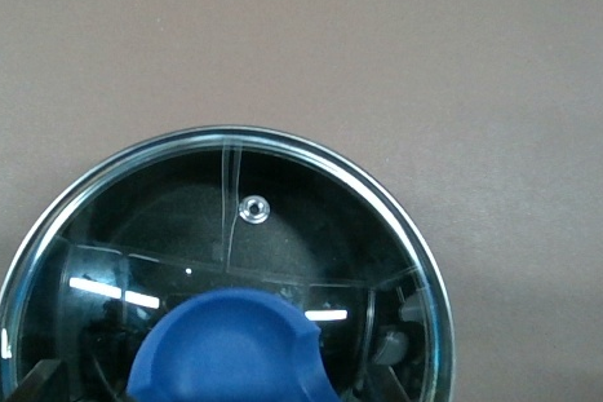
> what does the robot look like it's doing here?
probably reaching for a lid's handle
> If I wanted my jaws lined up with the blue knob seen at 234,385, how far would I slide sideways? Use a full sentence.
Seen from the wrist camera, the blue knob seen at 234,385 is offset from the fingertips by 0.007 m to the right.
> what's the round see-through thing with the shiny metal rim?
glass pot lid
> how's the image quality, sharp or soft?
It's a bit soft and grainy, with bright light reflections on the glass.
